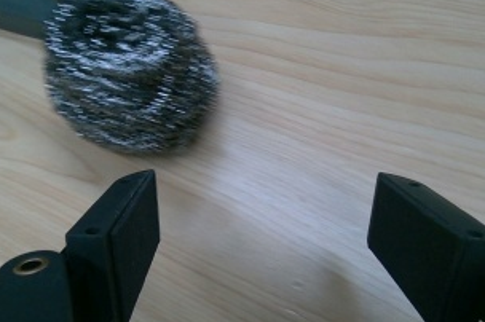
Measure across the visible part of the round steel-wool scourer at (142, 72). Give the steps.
Physical span ≈ 5.9 cm
Endpoints: (45, 72), (216, 72)
Span in pixels = 216 − 45 = 171 px
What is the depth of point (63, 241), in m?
0.129
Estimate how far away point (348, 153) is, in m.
0.141
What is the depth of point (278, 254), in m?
0.124
